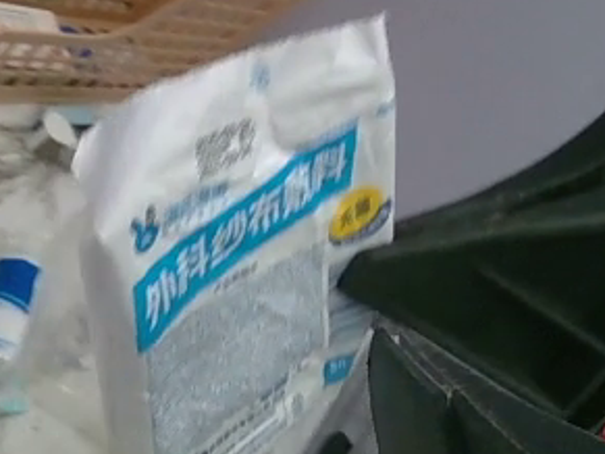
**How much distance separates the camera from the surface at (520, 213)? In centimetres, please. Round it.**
23 centimetres.

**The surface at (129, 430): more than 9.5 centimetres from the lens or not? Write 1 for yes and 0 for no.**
1

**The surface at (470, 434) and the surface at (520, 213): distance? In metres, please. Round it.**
0.14 metres.

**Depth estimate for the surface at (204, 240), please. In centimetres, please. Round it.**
17 centimetres.

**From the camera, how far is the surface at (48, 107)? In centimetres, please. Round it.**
63 centimetres.

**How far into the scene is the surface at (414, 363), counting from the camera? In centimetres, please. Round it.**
12 centimetres.

